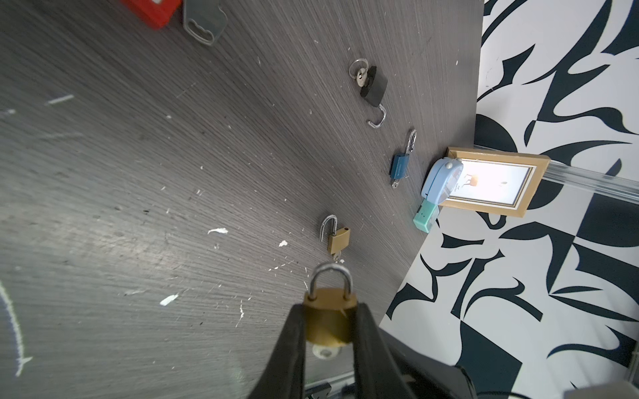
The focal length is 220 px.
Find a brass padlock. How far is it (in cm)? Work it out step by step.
Pixel: (329, 304)
Edge pixels: (303, 300), (356, 308)
Size in the image = √((356 - 303)² + (308 - 300)²) = 54 px
True size ≈ 2.1 cm
Depth = focal length · true size / size in the image = 220 · 2.1 / 54 = 8.6 cm
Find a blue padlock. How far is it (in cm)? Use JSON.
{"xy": [400, 160], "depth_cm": 35.0}
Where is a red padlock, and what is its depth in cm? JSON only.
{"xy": [158, 14], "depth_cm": 10.5}
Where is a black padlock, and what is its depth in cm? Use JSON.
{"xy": [373, 89], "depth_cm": 24.8}
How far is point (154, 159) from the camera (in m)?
0.139
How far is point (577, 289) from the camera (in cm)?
52.8
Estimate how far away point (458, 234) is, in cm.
69.5
